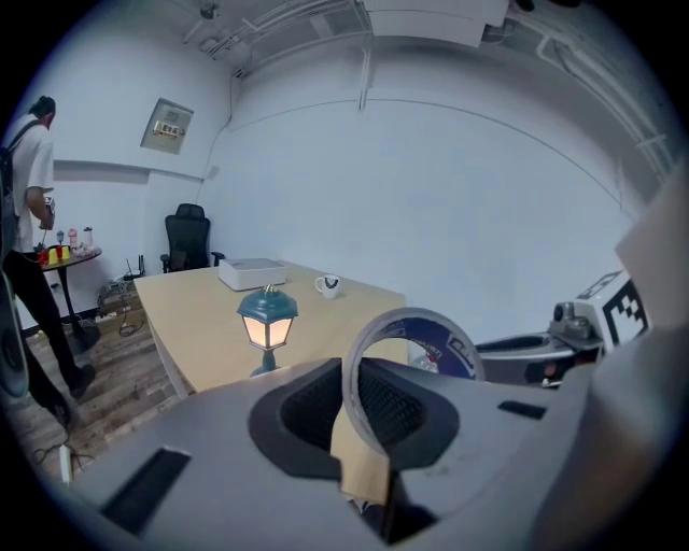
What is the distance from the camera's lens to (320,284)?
72.4cm

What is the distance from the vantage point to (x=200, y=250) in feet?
4.99

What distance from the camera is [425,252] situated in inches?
37.13

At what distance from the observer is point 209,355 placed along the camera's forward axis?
10.08 inches

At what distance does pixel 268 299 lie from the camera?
7.48 inches

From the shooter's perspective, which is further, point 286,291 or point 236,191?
point 236,191

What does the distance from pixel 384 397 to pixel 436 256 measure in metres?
1.02

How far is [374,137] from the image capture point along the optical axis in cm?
90.9

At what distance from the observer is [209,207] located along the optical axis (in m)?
1.53

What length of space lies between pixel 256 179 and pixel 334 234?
3.186 feet

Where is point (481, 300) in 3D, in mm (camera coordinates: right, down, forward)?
(871, 159, 861)

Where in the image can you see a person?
(27, 216)

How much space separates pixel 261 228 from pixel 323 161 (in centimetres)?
77.4

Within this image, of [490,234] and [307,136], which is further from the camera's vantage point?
[307,136]

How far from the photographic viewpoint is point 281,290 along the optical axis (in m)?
0.69

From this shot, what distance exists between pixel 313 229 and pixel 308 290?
57.2 centimetres

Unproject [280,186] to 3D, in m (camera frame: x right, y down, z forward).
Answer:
(-0.545, -0.743, 1.193)

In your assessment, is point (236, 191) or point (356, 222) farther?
point (236, 191)
